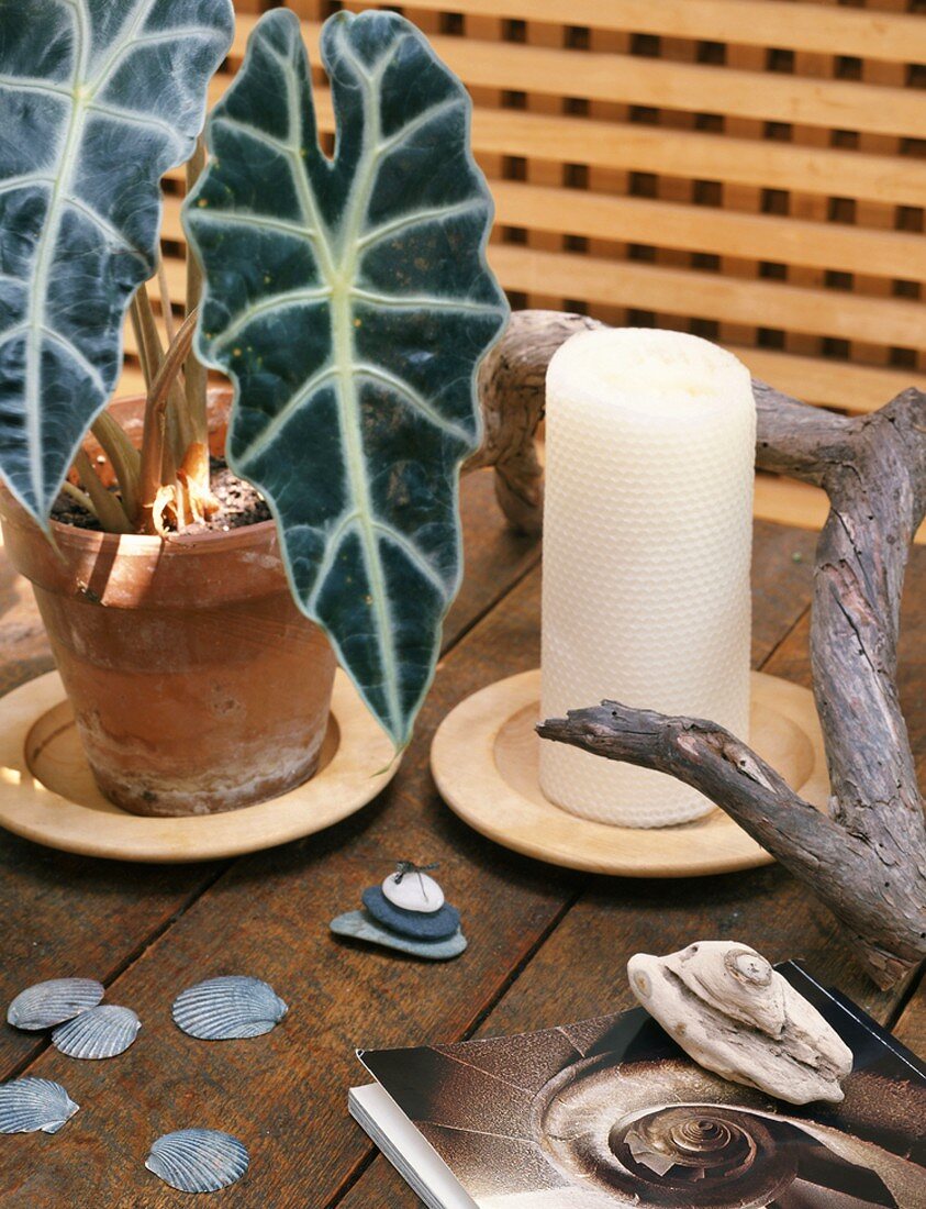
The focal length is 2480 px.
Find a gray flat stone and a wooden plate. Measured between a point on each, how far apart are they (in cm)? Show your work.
Gray flat stone: at (394, 941), depth ≈ 85.2 cm
Wooden plate: at (568, 841), depth ≈ 87.9 cm
Difference across the image ≈ 6.9 cm
Depth difference = 87.9 − 85.2 = 2.7 cm
Total distance = √(difference across the image² + depth difference²) = √(6.9² + 2.7²) = 7.4 cm
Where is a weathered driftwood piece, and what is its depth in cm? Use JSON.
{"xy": [742, 1020], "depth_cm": 78.2}
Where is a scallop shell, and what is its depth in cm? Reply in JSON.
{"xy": [229, 1008], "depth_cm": 82.4}
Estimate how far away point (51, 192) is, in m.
0.73
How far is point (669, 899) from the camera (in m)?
0.88
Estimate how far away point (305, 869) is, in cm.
90.0
